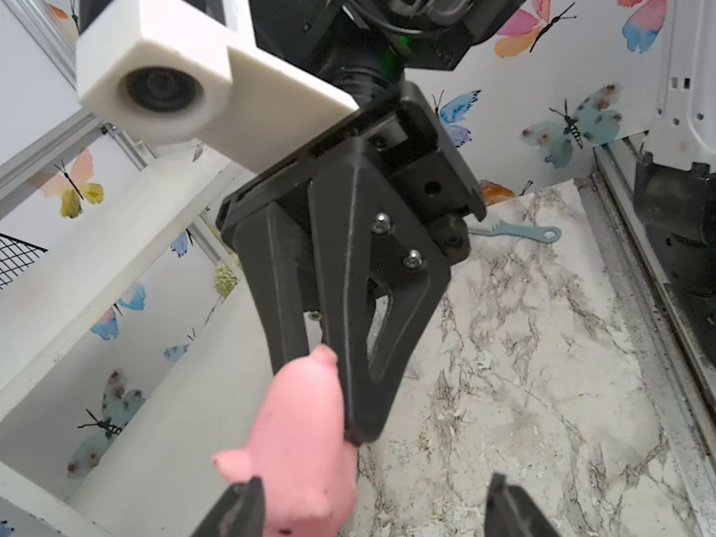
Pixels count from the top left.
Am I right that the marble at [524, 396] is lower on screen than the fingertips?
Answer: No.
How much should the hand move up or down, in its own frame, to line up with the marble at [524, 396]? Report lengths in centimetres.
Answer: Down 26.9cm.
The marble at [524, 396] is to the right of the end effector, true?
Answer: Yes.
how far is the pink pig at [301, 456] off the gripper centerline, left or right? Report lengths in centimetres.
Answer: Left 1.7cm.
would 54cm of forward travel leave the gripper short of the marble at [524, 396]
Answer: No.
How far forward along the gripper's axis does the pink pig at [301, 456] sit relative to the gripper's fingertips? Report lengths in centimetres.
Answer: 1.7cm.
